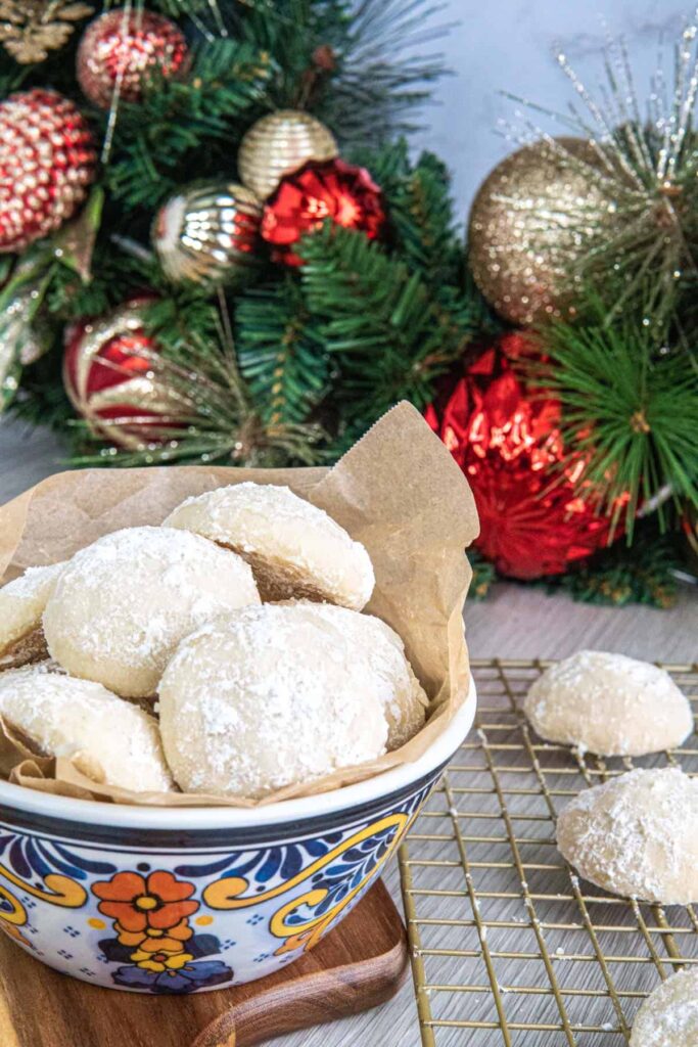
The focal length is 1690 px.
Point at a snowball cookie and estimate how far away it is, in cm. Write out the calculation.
Pixel: (268, 702)
Endpoints: (161, 724), (381, 682)
Size in pixels = √((381 − 161)² + (724 − 682)²) = 224 px
True size ≈ 5.7 cm
Depth = focal length × true size / size in pixels = 1690 × 5.7 / 224 = 43.0 cm
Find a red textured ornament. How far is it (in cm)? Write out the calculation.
Pixel: (517, 468)
Endpoints: (477, 359), (559, 573)
Size in pixels = √((559 − 477)² + (573 − 359)²) = 229 px
True size ≈ 8.6 cm
Depth = focal length × true size / size in pixels = 1690 × 8.6 / 229 = 63.5 cm
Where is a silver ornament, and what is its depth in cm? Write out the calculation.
Pixel: (208, 233)
Endpoints: (160, 261), (261, 205)
Size in pixels = √((261 − 160)² + (261 − 205)²) = 115 px
True size ≈ 4.6 cm
Depth = focal length × true size / size in pixels = 1690 × 4.6 / 115 = 67.6 cm
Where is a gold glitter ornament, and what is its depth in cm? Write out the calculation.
Pixel: (537, 227)
Endpoints: (506, 317), (568, 137)
Size in pixels = √((568 − 506)² + (317 − 137)²) = 190 px
True size ≈ 7.3 cm
Depth = focal length × true size / size in pixels = 1690 × 7.3 / 190 = 64.9 cm
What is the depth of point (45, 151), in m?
0.67
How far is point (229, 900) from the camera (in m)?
0.43
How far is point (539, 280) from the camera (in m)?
0.65
